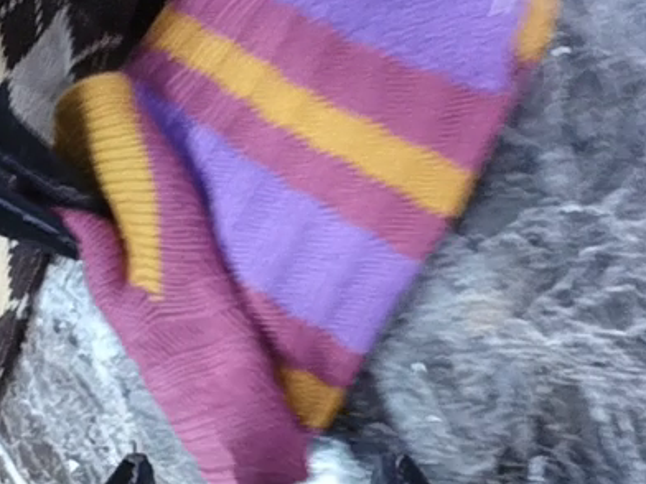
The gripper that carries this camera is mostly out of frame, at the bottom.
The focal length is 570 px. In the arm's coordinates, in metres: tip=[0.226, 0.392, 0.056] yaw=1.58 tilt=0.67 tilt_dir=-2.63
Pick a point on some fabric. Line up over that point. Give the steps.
Fabric: at (325, 74)
Where the gripper would land: (334, 420)
Error right in the image ≈ 0.001 m
Error up in the image ≈ 0.070 m
Image right, in the arm's axes = (cos(yaw), sin(yaw)) = (cos(1.58), sin(1.58)) = (-0.009, 1.000)
Image up, in the arm's axes = (-sin(yaw), cos(yaw)) = (-1.000, -0.009)
Move = error right · image right + error up · image up = 0.001 · (-0.009, 1.000) + 0.070 · (-1.000, -0.009) = (-0.070, 0.000) m
Goal = tip + move = (0.226, 0.392) + (-0.070, 0.000) = (0.156, 0.392) m
Length of the move = √((-0.070)² + 0.000²) = 0.070 m
Lined up to begin with (within 0.02 m)? 0.070 ≥ 0.02, so no
